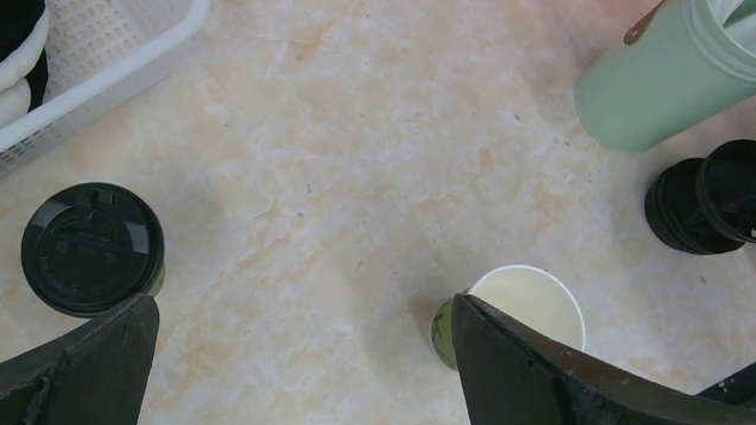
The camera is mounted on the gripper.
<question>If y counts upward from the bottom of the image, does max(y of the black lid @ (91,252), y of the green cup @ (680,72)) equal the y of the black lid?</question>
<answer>No</answer>
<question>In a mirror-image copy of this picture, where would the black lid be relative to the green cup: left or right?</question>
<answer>Right</answer>
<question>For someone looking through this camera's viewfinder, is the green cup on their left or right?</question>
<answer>Right</answer>
